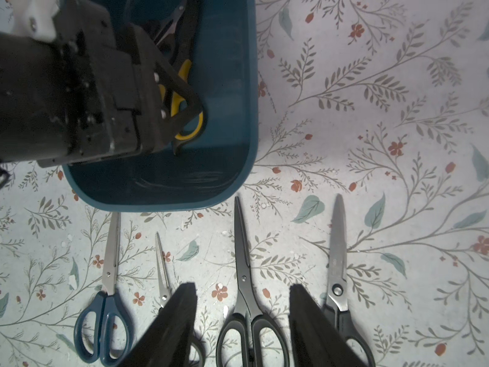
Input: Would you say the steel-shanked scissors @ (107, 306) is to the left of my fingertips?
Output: Yes.
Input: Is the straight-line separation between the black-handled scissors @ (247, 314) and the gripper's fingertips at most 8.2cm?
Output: No.
